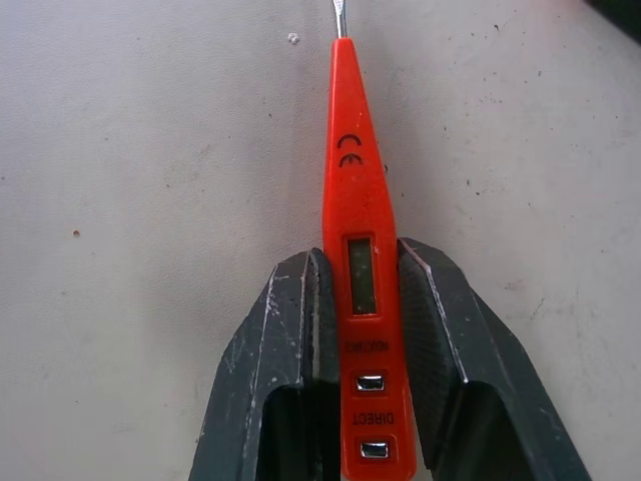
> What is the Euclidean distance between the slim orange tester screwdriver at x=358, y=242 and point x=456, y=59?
5.8 cm
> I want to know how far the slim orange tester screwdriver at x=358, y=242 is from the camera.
9.3 cm
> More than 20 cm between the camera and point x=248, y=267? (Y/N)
N
